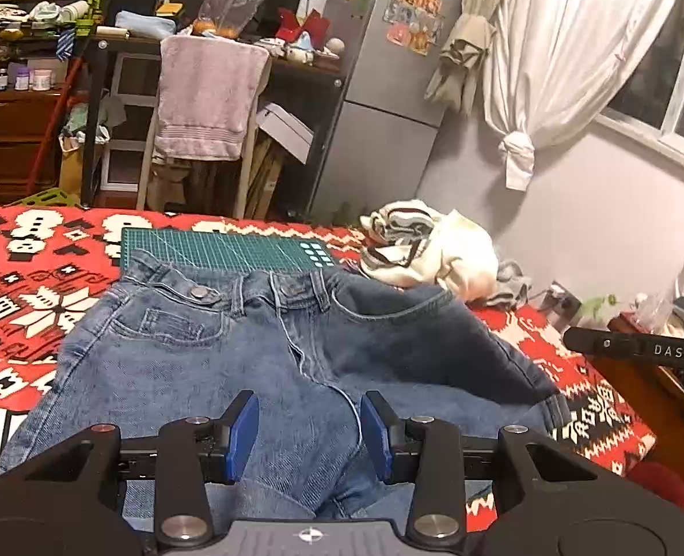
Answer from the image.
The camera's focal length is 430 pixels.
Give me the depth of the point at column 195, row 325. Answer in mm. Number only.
384

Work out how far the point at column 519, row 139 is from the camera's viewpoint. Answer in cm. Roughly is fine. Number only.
142

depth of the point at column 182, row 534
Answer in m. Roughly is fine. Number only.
0.05

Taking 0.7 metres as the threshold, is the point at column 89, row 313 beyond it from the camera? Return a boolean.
false

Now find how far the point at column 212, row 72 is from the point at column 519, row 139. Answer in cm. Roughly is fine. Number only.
107

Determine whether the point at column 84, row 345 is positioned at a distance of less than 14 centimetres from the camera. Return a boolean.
false

